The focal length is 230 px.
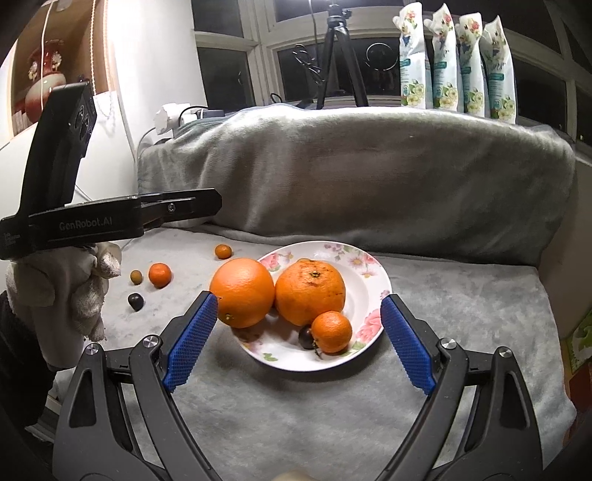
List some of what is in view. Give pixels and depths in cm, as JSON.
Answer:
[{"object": "dark small fruit", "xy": [306, 337], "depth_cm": 20.1}, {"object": "brownish fruit", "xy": [136, 276], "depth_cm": 32.9}, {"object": "floral white plate", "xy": [374, 266], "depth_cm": 25.2}, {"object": "small mandarin", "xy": [331, 331], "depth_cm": 17.2}]

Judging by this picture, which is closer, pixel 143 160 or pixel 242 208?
pixel 242 208

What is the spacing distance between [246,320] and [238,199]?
238mm

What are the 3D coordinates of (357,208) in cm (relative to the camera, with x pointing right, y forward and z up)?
(8.0, 29.8, 3.4)

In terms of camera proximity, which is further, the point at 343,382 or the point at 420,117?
the point at 420,117

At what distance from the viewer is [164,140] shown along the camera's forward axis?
0.449m

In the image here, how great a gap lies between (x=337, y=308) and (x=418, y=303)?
103mm

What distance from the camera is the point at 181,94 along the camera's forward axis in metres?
0.528

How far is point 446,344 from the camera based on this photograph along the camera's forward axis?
0.219 feet

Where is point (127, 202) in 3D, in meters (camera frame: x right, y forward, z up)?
(-0.081, 0.086, 0.015)

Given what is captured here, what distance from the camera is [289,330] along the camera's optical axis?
0.229 metres

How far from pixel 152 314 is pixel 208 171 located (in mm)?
243

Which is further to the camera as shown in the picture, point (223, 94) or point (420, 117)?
point (223, 94)

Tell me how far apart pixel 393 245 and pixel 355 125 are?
0.564 feet

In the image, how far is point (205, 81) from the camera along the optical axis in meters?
0.692

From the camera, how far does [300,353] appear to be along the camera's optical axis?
0.634 ft

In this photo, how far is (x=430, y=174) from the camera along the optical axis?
23.1 centimetres

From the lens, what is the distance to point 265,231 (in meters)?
0.391
